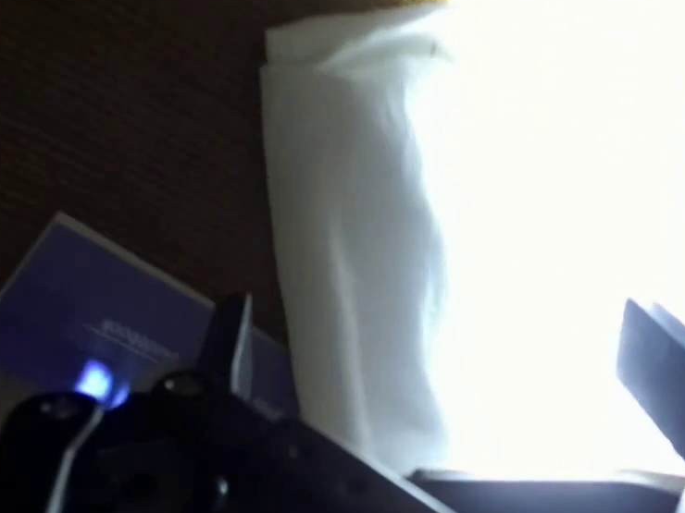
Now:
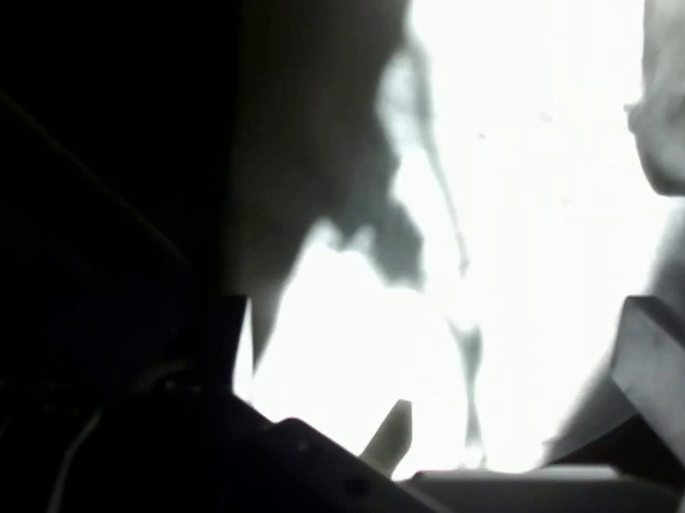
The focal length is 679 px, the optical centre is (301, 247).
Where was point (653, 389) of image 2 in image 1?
moved
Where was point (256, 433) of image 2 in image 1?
on the gripper
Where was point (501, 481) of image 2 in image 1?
on the gripper
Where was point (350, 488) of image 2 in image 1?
on the gripper
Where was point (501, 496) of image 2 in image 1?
on the gripper
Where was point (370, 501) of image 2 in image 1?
on the gripper
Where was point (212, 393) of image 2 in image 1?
on the gripper
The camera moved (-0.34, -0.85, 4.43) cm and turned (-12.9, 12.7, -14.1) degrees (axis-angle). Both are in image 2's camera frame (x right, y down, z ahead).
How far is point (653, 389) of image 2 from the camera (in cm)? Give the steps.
In image 1: it moved, so can't triangulate
Estimated depth ≈ 14.3 cm
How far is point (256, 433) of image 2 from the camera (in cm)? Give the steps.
In image 1: it moves with the camera, so can't triangulate
Estimated depth ≈ 9.6 cm
